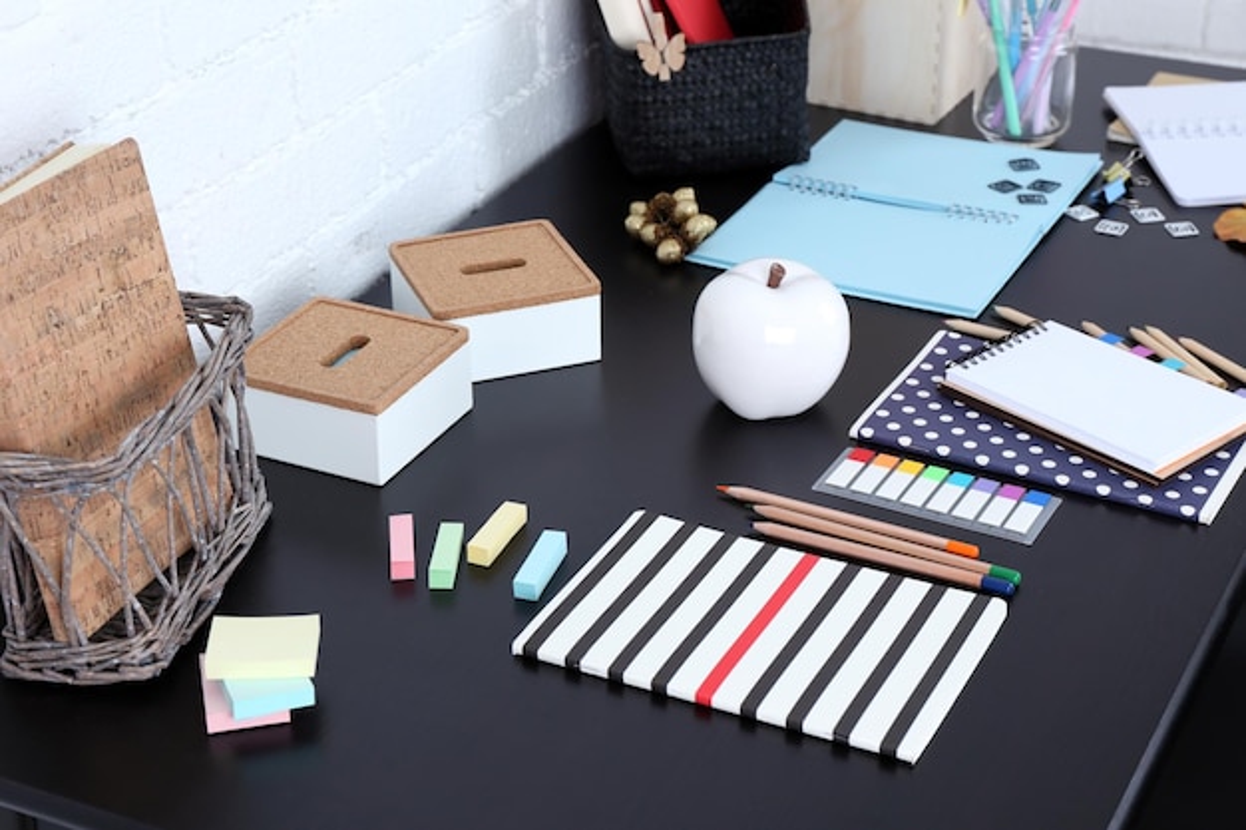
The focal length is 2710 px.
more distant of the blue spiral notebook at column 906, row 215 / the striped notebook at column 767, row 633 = the blue spiral notebook
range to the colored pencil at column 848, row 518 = 5 ft
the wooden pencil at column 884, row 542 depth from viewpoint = 5 ft
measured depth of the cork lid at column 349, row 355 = 5 ft
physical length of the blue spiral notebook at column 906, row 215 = 1 ft
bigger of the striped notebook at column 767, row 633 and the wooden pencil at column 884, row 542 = the striped notebook
